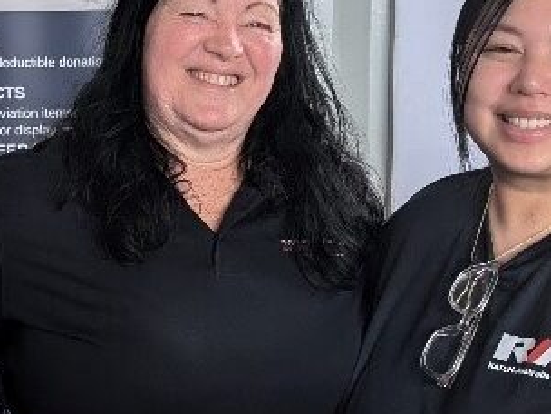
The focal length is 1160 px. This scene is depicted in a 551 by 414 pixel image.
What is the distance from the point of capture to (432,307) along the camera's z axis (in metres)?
1.50

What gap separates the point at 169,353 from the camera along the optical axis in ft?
4.81

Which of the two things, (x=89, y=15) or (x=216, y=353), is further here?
(x=89, y=15)

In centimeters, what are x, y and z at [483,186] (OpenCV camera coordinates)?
(28, -3, 160)

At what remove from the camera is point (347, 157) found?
1.79m

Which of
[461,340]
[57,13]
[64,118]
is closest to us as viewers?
[461,340]

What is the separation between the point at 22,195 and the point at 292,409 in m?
0.46

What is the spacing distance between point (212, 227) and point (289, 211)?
0.12 meters

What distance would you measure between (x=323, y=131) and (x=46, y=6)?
0.94 m

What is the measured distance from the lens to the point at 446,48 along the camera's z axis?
251 cm

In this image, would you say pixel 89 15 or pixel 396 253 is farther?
pixel 89 15

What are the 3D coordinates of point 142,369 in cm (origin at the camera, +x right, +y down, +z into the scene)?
(-17, 21, 146)

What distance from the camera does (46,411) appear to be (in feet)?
4.91

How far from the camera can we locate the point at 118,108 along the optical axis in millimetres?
1661

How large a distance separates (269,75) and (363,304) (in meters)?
0.34

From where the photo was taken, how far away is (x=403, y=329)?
1.52 metres

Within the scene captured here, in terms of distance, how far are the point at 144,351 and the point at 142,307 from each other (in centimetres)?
6

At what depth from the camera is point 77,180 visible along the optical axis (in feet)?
5.15

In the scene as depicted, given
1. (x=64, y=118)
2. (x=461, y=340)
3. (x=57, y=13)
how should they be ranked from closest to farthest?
(x=461, y=340) → (x=64, y=118) → (x=57, y=13)

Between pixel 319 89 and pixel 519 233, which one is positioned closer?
pixel 519 233

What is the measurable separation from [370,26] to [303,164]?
0.89 meters

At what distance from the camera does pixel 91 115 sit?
5.40 feet

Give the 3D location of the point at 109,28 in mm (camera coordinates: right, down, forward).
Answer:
(-245, -264, 1711)
